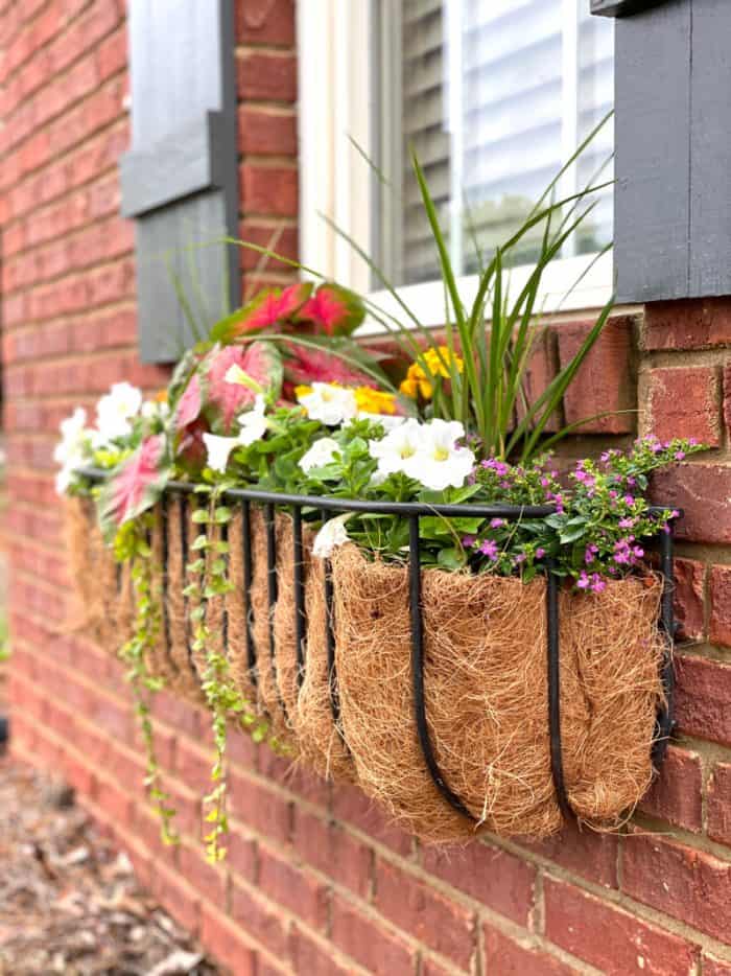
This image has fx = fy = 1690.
The estimated length of the trailing vine near 215,656 is 1.1 ft.
Comparing the trailing vine near 215,656 with the hanging vine tendril near 143,655, the object at greater depth is the hanging vine tendril.
The depth of the window planter box is 4.2 ft.
In this image, the depth of the black metal bracket is roughly 4.2 ft.
